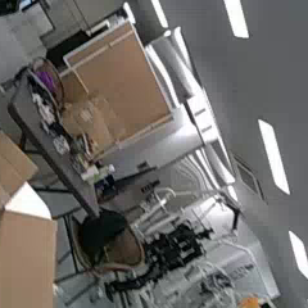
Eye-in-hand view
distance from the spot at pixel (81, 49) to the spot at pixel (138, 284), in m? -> 2.78
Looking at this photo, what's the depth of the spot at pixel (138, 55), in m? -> 3.45
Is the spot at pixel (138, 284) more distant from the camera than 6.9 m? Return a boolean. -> false
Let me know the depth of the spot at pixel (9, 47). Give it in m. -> 2.70
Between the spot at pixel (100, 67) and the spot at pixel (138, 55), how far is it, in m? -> 0.49
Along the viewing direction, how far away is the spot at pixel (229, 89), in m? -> 4.38
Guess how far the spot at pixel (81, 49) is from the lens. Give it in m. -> 3.18
